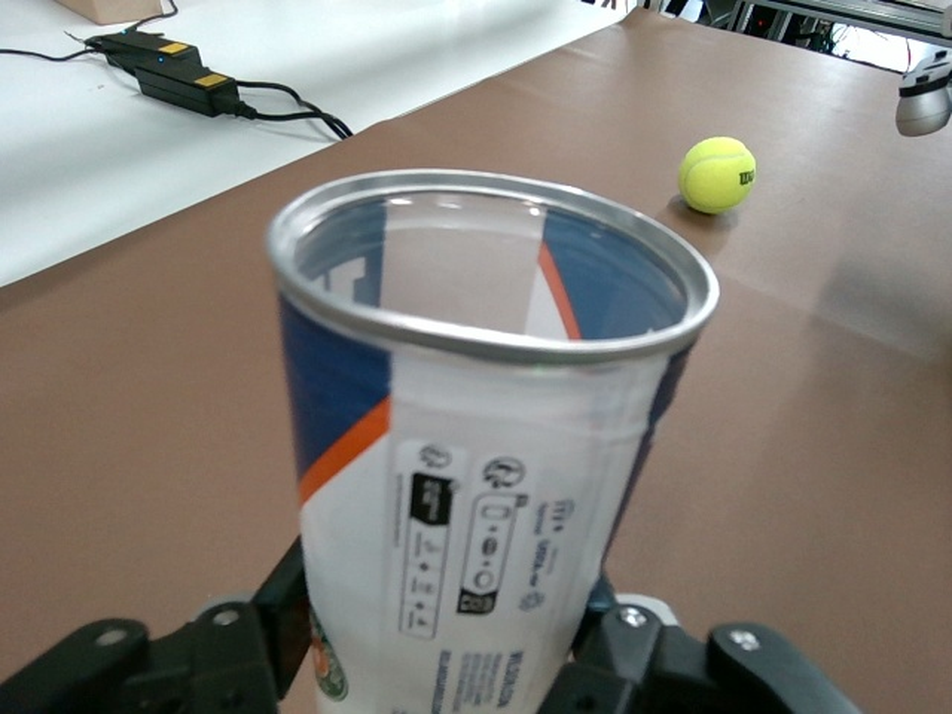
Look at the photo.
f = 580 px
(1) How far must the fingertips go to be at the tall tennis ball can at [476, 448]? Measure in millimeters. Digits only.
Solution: 95
